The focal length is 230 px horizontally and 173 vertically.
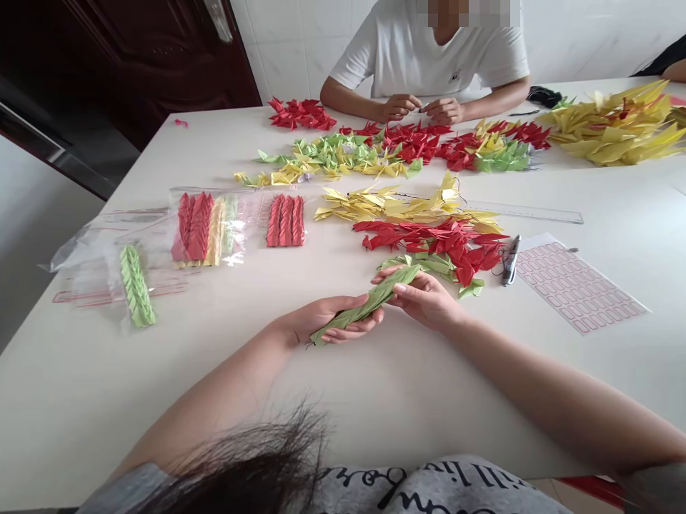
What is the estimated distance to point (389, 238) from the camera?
390mm

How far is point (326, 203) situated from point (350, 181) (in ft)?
0.400

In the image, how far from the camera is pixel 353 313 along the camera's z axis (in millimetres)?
279

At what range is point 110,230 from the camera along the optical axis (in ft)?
1.401

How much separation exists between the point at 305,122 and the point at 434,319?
0.799 metres

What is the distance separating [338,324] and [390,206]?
310 millimetres

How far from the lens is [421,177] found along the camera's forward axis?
0.535m

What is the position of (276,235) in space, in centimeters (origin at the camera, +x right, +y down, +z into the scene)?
(-12.7, -5.3, 42.2)

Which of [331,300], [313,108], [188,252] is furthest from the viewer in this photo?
[313,108]

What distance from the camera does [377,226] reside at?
1.349 ft

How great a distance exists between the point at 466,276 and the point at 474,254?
0.162 feet

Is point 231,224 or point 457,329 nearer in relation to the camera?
point 457,329

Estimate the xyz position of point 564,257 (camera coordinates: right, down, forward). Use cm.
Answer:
(38.1, 0.1, 41.1)

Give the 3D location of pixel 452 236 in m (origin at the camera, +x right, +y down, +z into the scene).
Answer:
(0.180, -0.045, 0.385)

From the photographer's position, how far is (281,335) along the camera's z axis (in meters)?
0.279

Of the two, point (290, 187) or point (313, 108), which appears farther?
point (313, 108)

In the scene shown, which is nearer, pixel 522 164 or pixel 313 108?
pixel 522 164

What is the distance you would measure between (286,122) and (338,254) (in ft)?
2.085

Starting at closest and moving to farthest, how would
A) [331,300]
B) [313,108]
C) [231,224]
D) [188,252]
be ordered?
[331,300], [188,252], [231,224], [313,108]

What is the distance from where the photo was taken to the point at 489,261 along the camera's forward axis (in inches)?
15.07

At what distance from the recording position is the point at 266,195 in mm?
496

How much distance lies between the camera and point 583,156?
0.579 m

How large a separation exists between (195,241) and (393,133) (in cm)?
60.7
